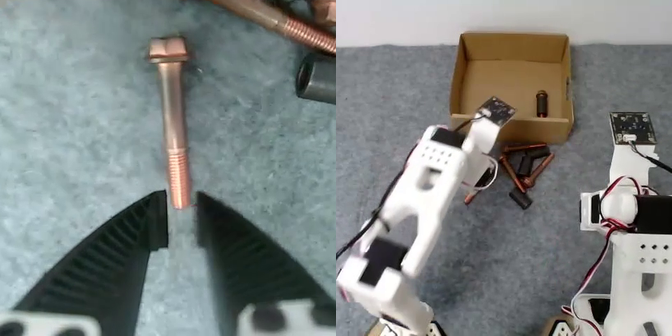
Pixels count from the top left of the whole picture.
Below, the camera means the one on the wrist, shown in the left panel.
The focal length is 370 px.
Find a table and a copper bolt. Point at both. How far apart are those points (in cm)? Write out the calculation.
Table: pixel (43, 131), depth ≈ 16.9 cm
Copper bolt: pixel (172, 118), depth ≈ 15.4 cm
Offset across the image ≈ 5.9 cm
Depth offset = 16.9 - 15.4 = 1.5 cm
Distance = √(offset across the image² + depth offset²) = √(5.9² + 1.5²) = 6.1 cm
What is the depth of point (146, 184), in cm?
17.3
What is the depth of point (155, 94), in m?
0.163
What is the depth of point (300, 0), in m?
0.150
